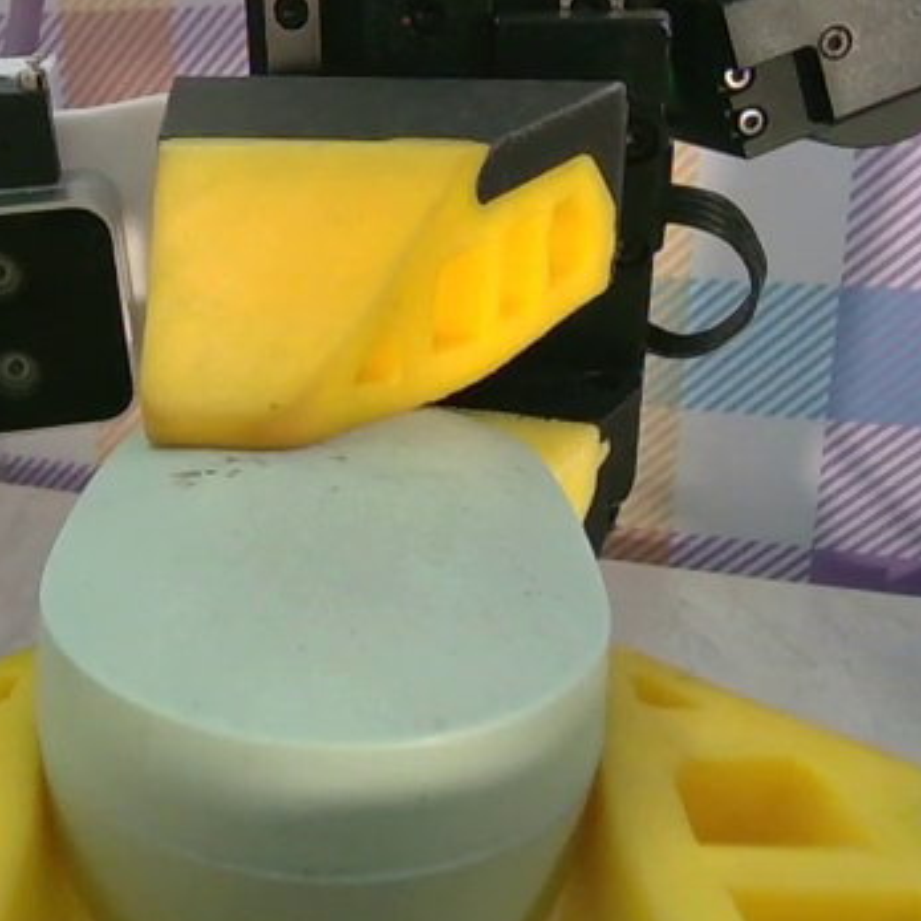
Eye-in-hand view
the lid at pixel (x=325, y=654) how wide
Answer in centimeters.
Close to 3.5cm.

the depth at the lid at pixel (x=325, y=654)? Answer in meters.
Somewhere near 0.060m.

